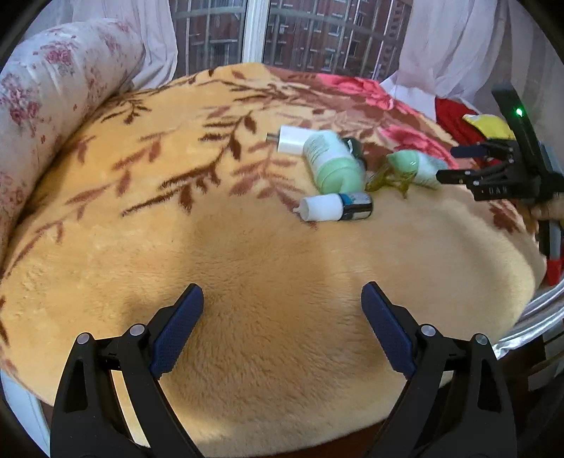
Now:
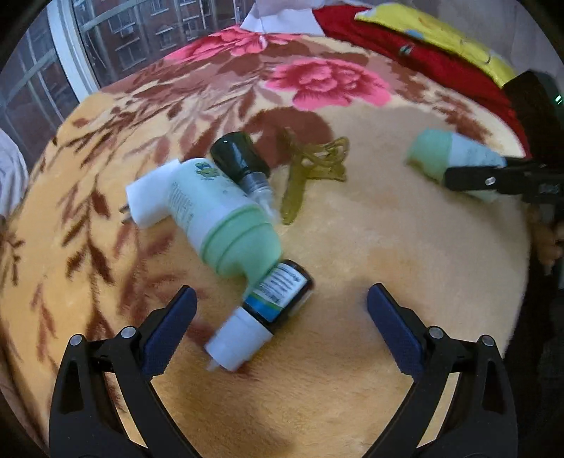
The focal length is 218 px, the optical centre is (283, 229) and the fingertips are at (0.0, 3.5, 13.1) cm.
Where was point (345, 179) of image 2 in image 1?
[406, 198]
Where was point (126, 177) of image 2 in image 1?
[276, 123]
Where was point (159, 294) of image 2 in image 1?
[271, 180]
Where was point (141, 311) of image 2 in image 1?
[251, 181]
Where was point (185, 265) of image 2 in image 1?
[296, 178]
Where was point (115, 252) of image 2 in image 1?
[250, 149]
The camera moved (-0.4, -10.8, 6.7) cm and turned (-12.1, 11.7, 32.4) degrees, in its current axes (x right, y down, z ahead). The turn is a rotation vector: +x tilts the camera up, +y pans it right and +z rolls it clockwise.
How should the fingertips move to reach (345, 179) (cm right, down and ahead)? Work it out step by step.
Same point in image 1: (406, 198)
Lens distortion: too large to triangulate
Estimated depth ≈ 16.6 cm
Right of the camera ≈ 5.0 cm
Down from the camera ≈ -3.9 cm
Offset = (right, down, depth) - fingertips = (5.0, -3.9, 16.6) - (0.0, 3.5, 13.1) = (5.0, -7.4, 3.5) cm
Between the fingers? no
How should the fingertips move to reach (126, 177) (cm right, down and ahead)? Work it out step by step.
Same point in image 1: (276, 123)
Lens distortion: noticeable, but triangulation still works here
Without the rotation = (276, 123) rotated by (12.1, -11.7, -32.4) degrees = (146, 91)
Disparity in y = 91 - 177 = -86 px
Pixels from centre = 91 - 229 = -138 px
Depth = (focal length · move down - pixels from centre · move ahead) / disparity = (218 · (-10.8) - (-138) · 6.7) / (-86) = (-2354.4 - (-924.6)) / (-86) = -1429.8 / (-86) = 16.6 cm
Right of the camera ≈ -15.2 cm
Down from the camera ≈ -5.0 cm
Offset = (right, down, depth) - fingertips = (-15.2, -5.0, 16.6) - (0.0, 3.5, 13.1) = (-15.2, -8.5, 3.5) cm
Between the fingers? no
